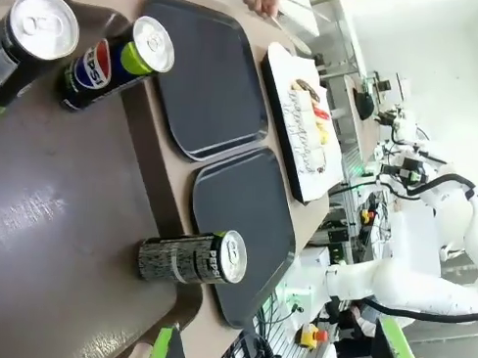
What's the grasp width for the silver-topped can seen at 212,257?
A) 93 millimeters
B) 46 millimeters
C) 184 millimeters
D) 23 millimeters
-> B)
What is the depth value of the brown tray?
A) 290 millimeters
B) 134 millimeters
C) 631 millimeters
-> A)
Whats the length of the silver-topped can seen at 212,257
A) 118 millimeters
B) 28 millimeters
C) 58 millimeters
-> A)
